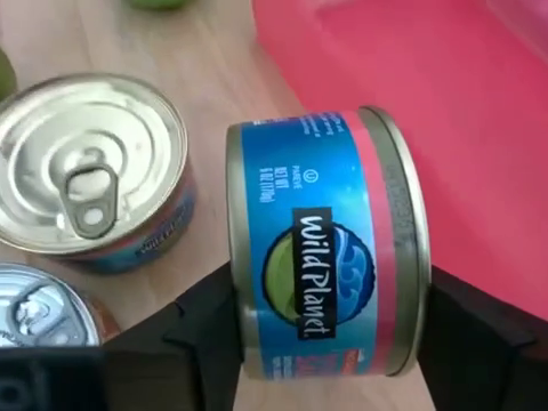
I'm about to grab the labelled tin can located at <329, 246>. How wide is it? Tell me briefly.
Something like 4.3 centimetres.
How far does the pink tray located at <534, 177> lie from the point of view of this shot? Tell me briefly.
Its depth is about 20.3 centimetres.
how big is the labelled tin can located at <329, 246> lengthwise
Tell me briefly.
That's around 6.4 centimetres.
